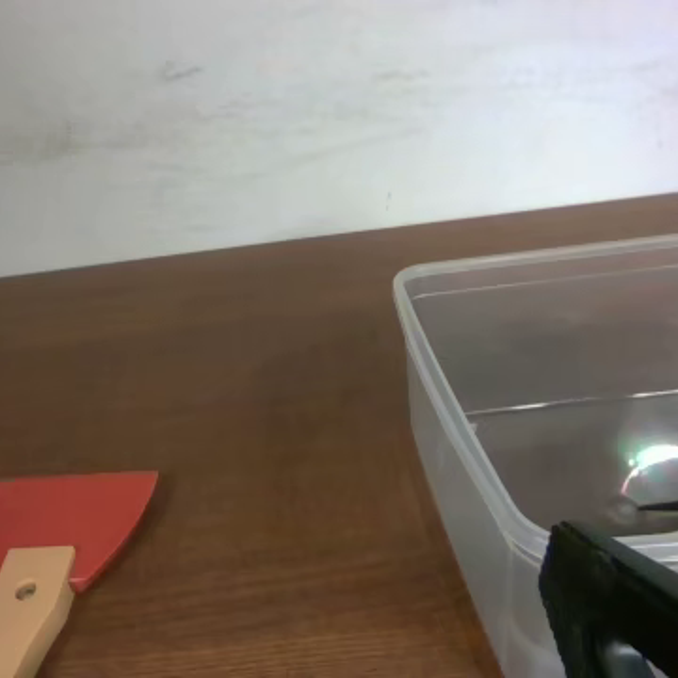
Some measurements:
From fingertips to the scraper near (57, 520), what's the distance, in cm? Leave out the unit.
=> 24.7
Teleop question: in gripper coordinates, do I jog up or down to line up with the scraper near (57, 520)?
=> down
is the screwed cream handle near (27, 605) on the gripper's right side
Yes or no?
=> no
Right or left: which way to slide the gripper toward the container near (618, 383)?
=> right
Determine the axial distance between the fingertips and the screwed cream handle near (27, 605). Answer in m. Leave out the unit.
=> 0.119
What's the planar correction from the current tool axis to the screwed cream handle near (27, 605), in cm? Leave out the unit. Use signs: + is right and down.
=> (-10.2, 15.2)
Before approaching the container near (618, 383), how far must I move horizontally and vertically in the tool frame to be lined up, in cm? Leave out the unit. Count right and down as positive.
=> (21.2, 10.8)
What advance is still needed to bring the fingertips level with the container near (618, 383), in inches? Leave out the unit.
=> 9.5
